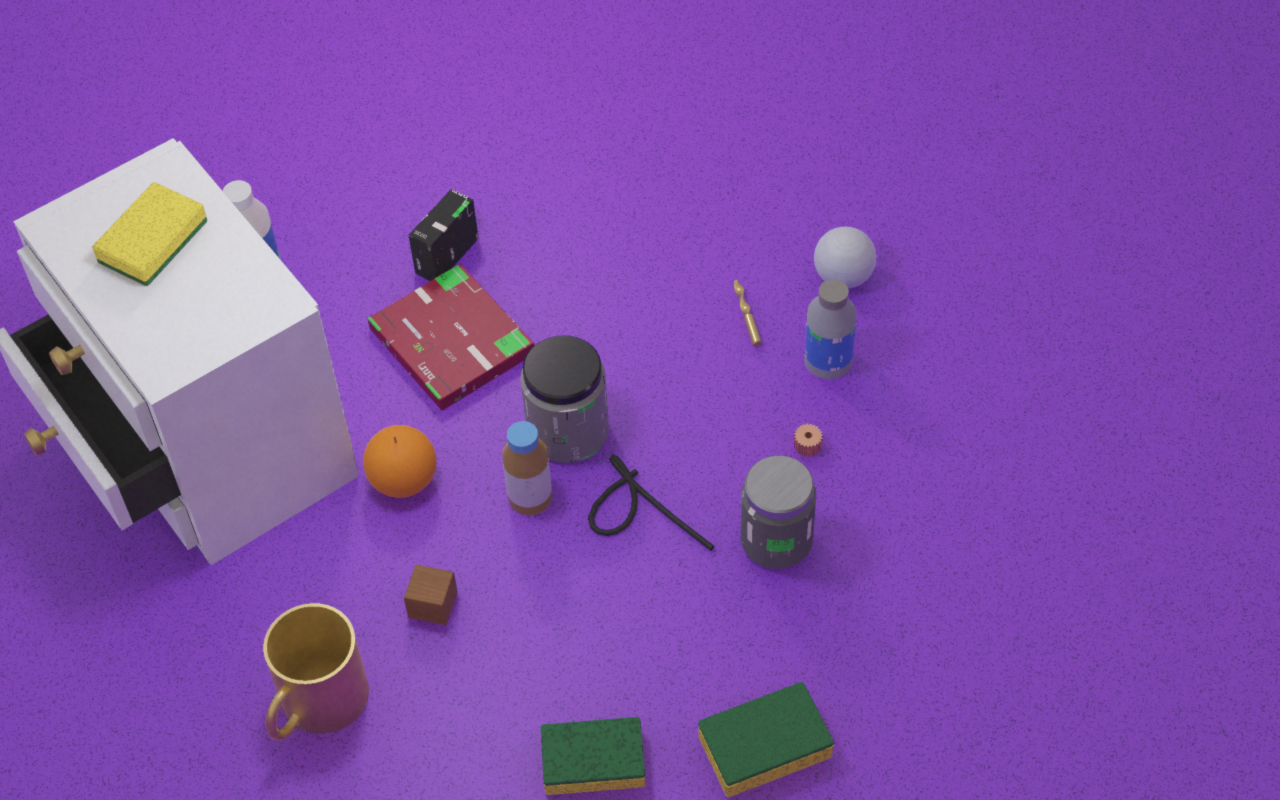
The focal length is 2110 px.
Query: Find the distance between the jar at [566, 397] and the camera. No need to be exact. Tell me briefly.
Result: The jar at [566, 397] is at a depth of 7 feet.
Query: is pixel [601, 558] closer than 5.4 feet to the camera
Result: no
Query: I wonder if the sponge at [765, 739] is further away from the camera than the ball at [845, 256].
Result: no
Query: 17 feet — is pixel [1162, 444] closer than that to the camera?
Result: yes
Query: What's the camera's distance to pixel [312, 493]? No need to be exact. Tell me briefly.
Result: Looking through the camera, pixel [312, 493] is about 7 feet away.
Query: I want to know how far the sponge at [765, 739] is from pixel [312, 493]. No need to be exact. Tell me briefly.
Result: The segment joining the sponge at [765, 739] and pixel [312, 493] has a length of 2 feet.
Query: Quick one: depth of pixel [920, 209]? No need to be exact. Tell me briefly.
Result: Pixel [920, 209] has a depth from the camera of 8 feet.
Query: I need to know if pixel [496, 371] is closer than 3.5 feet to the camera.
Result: no
